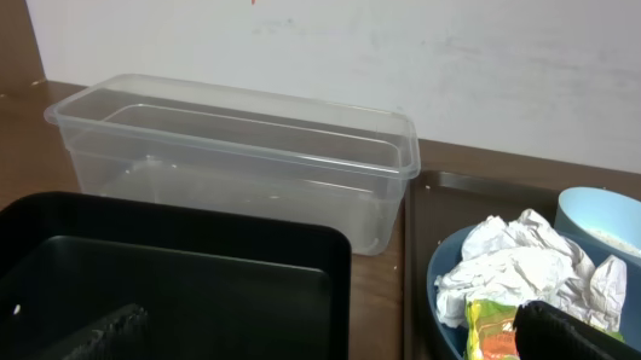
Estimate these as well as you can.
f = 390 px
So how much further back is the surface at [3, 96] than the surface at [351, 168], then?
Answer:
approx. 27.8 centimeters
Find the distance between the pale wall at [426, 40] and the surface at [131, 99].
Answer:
approx. 38.8 centimeters
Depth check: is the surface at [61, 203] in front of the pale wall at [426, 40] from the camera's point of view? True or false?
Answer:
true
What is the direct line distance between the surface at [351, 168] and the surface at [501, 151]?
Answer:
approx. 39.2 centimeters
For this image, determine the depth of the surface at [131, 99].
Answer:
approx. 44.8 centimeters
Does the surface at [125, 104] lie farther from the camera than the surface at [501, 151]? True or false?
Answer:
false
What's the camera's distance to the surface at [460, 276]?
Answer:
approx. 28.1 centimeters
